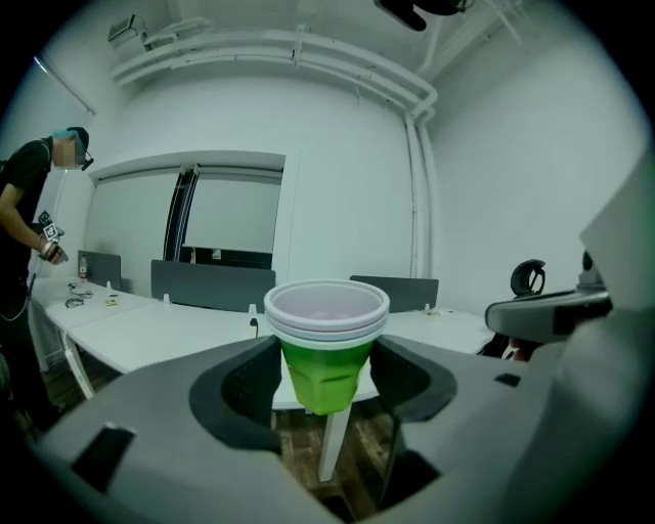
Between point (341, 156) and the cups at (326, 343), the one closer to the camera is the cups at (326, 343).
